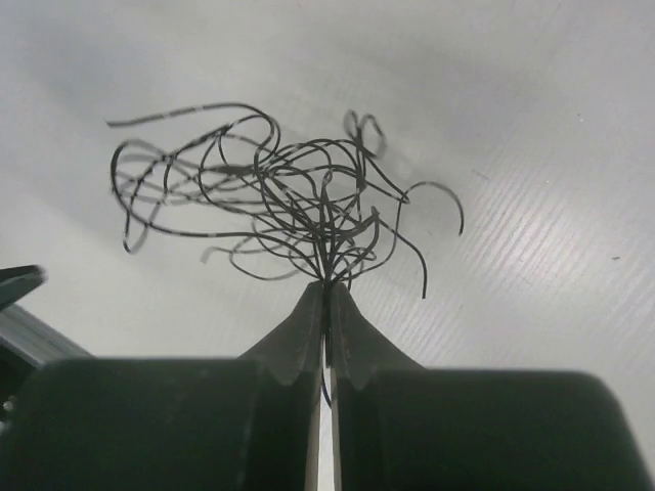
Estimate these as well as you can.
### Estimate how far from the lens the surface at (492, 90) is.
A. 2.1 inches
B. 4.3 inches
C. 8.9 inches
C

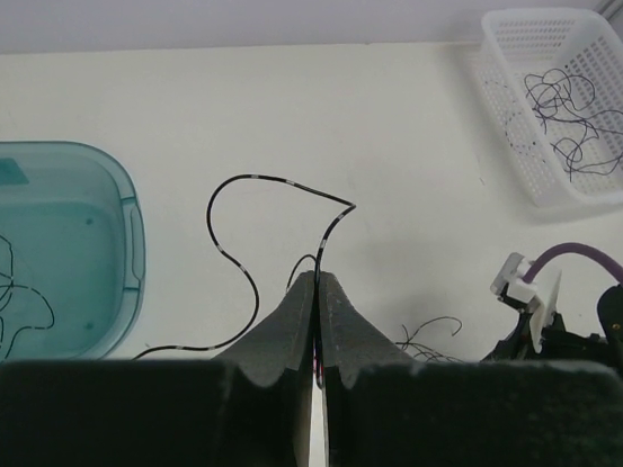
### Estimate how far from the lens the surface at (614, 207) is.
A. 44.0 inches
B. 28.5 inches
B

